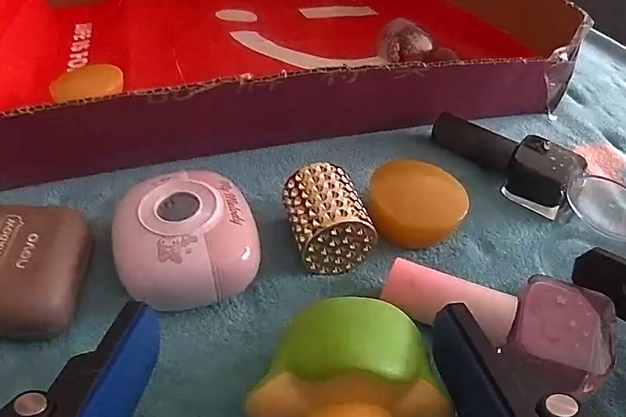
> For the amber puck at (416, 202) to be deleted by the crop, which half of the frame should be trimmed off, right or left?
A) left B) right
B)
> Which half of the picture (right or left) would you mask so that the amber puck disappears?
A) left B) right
B)
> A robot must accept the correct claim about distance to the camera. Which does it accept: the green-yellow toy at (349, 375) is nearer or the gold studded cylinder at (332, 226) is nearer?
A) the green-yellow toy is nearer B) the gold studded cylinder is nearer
A)
